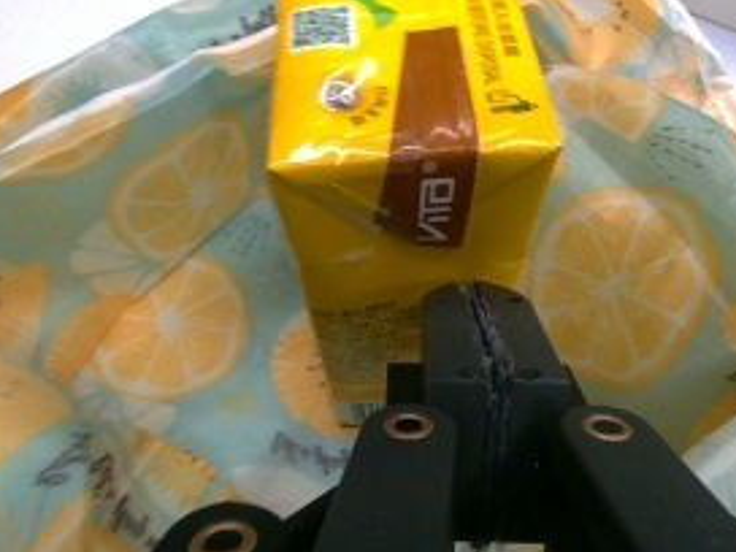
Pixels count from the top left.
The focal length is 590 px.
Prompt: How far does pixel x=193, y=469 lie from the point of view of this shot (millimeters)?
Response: It's about 153 mm away.

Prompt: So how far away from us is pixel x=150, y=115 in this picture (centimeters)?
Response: Roughly 14.2 cm.

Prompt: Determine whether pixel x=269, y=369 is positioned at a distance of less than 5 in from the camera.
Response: no

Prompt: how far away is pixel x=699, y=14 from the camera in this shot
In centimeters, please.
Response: About 25.0 cm.

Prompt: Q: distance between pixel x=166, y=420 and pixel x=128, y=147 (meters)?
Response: Straight line: 0.076 m.

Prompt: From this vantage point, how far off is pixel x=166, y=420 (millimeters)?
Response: Depth: 170 mm.

